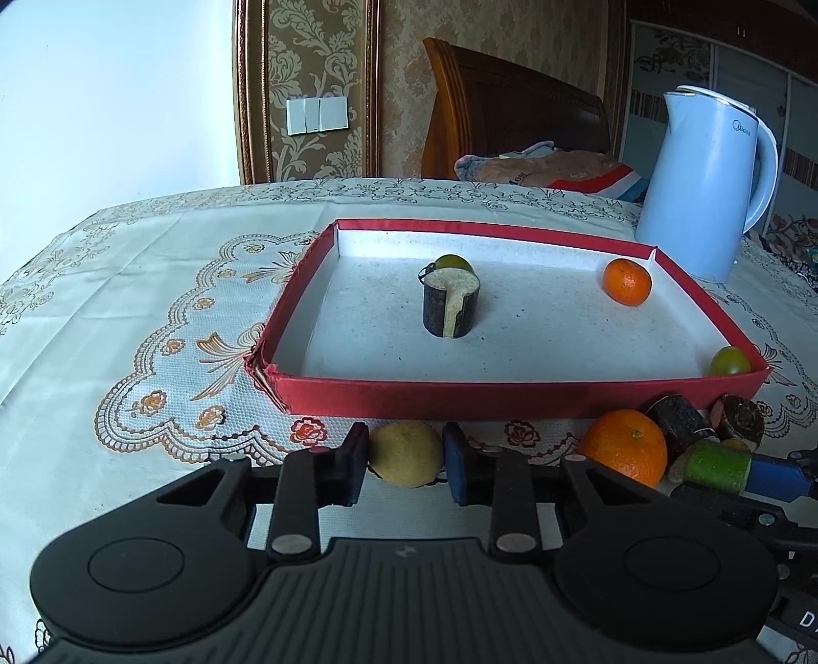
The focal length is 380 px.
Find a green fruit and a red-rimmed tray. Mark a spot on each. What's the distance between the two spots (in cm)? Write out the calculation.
Green fruit: at (447, 261), depth ≈ 25.4 cm
Red-rimmed tray: at (347, 347), depth ≈ 22.8 cm
Difference across the image ≈ 8.5 cm
Depth difference = 25.4 − 22.8 = 2.6 cm
Total distance = √(difference across the image² + depth difference²) = √(8.5² + 2.6²) = 8.9 cm
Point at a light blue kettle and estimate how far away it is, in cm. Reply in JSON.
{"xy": [700, 208], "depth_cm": 32.7}
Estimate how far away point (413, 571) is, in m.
0.053
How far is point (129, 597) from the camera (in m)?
0.037
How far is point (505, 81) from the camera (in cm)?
117.8
